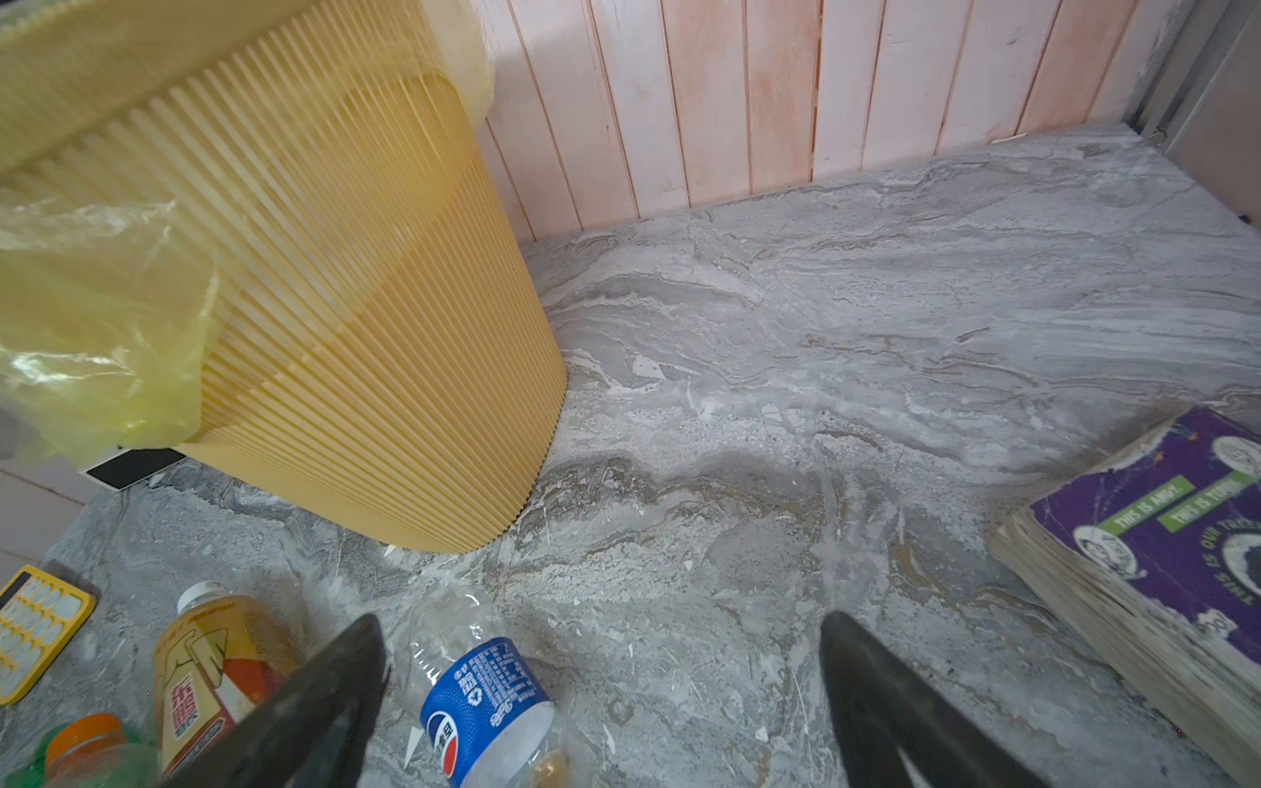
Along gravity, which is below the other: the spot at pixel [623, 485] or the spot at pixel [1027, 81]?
spot at pixel [623, 485]

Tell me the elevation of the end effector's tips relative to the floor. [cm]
18.8

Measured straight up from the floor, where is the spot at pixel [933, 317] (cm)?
0.0

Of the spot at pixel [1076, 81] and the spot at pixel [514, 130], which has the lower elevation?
spot at pixel [1076, 81]

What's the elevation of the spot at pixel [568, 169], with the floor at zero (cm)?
5.6

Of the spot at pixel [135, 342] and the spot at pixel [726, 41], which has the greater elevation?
spot at pixel [135, 342]

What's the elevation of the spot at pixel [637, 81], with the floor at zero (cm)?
12.1

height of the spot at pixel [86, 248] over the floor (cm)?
26.2

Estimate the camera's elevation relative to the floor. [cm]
28.8

